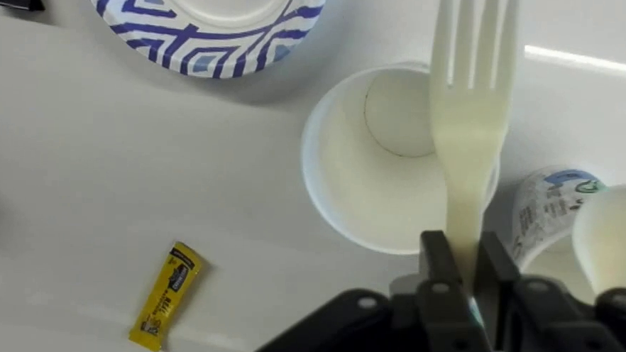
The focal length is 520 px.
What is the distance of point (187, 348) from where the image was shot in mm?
444

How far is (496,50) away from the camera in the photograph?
0.154m

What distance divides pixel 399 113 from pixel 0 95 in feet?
0.928

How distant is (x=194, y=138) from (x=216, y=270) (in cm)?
10.6

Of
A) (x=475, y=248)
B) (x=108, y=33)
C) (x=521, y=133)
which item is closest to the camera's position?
(x=475, y=248)

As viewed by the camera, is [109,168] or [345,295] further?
[109,168]

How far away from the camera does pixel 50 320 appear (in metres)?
0.468

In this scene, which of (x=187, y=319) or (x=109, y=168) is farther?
(x=187, y=319)

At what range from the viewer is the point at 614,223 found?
0.662ft

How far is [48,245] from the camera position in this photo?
1.436 feet

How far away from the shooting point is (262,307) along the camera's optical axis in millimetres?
411

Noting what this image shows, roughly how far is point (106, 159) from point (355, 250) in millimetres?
192

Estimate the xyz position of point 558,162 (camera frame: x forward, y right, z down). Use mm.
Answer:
(319, 157, -9)

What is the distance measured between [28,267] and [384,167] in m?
0.318

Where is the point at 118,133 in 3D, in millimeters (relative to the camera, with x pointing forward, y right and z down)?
(385, -135, -29)

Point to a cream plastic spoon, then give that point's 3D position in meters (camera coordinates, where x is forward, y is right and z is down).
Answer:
[617, 229], at (0.202, 0.126, 0.022)

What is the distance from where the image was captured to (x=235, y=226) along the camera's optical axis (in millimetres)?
390

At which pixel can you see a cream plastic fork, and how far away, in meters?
(471, 116), 0.155 meters

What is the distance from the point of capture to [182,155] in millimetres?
380

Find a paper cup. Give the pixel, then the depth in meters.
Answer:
[365, 191], 0.267 meters
